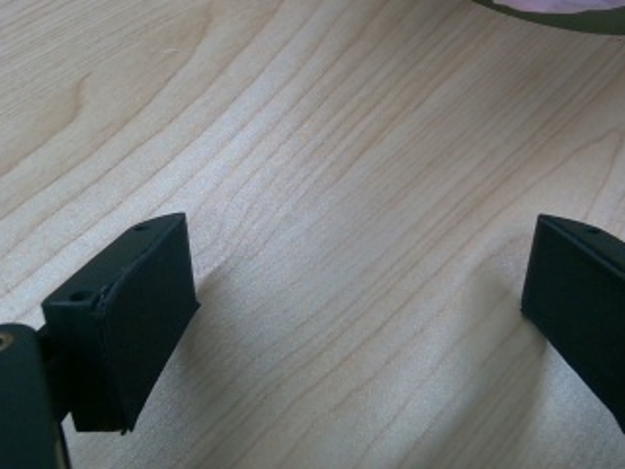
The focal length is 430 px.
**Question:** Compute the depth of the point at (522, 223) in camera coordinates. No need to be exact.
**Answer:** 0.11 metres.

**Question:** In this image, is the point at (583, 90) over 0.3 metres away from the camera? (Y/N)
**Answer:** N.

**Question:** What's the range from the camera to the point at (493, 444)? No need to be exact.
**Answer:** The camera is 0.09 metres from the point at (493, 444).

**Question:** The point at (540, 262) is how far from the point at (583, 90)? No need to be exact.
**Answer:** Straight line: 0.08 metres.

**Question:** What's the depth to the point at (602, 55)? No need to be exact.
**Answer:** Estimated at 0.14 metres.

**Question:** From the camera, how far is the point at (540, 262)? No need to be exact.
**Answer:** About 0.08 metres.

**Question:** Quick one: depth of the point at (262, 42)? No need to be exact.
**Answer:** 0.14 metres from the camera.

